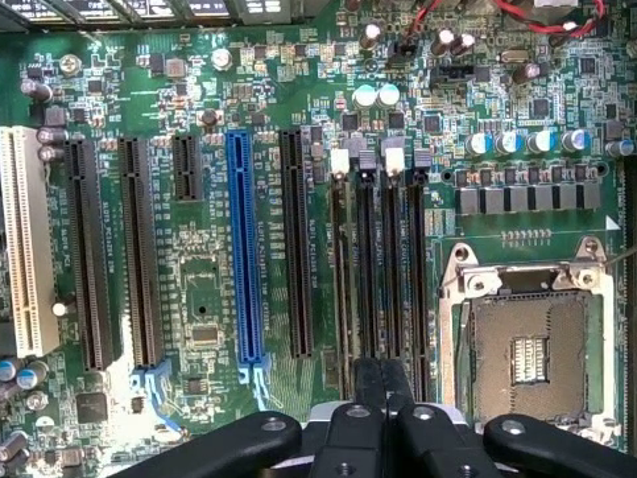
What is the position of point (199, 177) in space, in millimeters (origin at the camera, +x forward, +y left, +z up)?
(207, 47, 24)

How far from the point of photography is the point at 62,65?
20.4 cm

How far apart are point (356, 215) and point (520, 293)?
7.7 centimetres

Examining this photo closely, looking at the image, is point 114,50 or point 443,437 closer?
point 443,437

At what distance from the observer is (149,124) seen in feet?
0.682

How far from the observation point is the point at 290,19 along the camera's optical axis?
203mm

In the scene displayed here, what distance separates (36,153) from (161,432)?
121mm

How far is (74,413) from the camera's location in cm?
21.6

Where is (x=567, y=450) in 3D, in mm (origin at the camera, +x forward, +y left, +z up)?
(93, -46, -39)

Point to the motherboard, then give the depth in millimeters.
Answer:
(194, 68), 207 millimeters

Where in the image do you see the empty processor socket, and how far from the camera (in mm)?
[530,350], 218 mm

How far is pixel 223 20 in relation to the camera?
20.3 centimetres

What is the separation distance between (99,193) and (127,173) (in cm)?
1.8

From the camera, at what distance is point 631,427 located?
22.3 cm

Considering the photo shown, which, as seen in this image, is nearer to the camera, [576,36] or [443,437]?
[443,437]

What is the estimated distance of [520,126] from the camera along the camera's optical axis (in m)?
0.212

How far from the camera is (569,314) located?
0.217 m

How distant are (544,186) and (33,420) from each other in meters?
0.229
